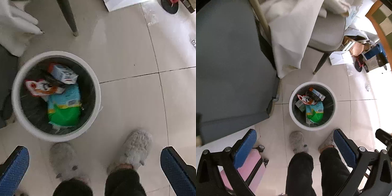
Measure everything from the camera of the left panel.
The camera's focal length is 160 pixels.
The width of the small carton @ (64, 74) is 4.8 cm.
